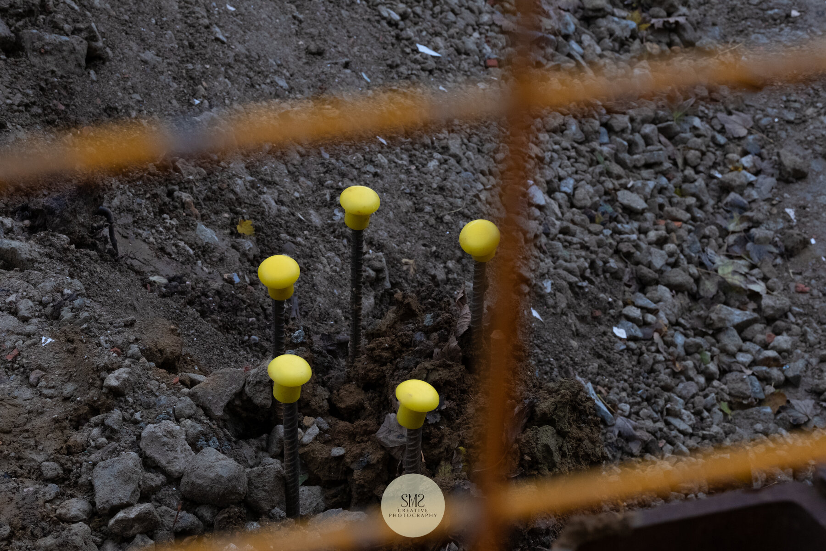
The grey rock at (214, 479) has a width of 0.07 m.
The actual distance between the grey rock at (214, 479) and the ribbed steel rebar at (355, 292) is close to 0.33 m.
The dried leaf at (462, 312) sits 1.37 m from the camera.
